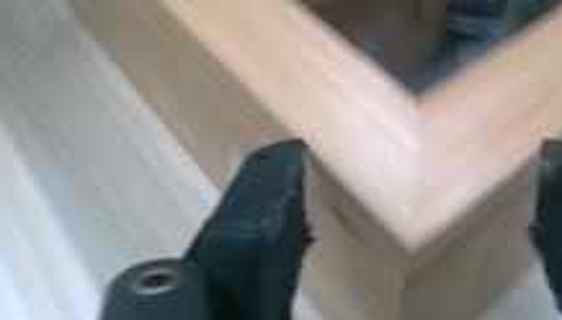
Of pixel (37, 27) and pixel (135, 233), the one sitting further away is pixel (37, 27).
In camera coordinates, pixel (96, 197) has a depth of 21 centimeters.
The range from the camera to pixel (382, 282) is 11 centimeters.
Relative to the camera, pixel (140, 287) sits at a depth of 7 centimeters.
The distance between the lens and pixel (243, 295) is 7 centimeters.
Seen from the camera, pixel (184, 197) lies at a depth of 21 centimeters.
